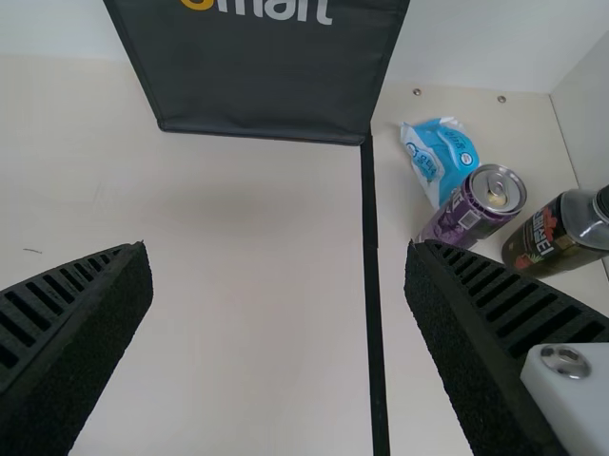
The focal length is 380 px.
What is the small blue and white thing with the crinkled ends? A soft plastic packet
Need to know if the purple can near (476, 204) is further from the camera than the black strip near (371, 285). Reply YES or NO. NO
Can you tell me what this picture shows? Two dark ribbed gripper fingers reach over a pale surface with a black line down it, with a soft packet, a drink can and a bottle on the right and a dark panel with white lettering at the top.
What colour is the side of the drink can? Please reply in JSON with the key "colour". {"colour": "purple"}
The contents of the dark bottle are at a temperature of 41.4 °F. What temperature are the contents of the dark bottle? 41.4 °F
Checking: how far is the dark bottle near (561, 234) from my camera right now? A rough figure will do. 37 cm
